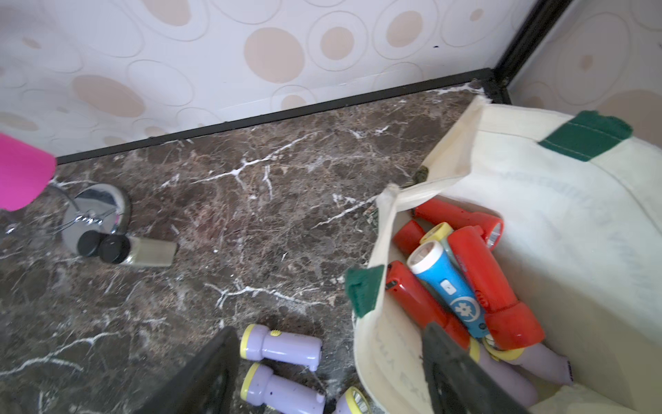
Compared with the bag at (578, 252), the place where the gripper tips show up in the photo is lower.
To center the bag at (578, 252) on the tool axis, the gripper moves 24.8 centimeters to the right and 5.5 centimeters down.
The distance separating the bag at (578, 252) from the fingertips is 28.4 centimeters.
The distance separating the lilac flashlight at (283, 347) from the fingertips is 30.1 centimeters.
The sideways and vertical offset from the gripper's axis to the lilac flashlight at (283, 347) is 7.0 centimeters to the left and 24.5 centimeters down.
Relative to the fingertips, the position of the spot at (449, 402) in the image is lower.
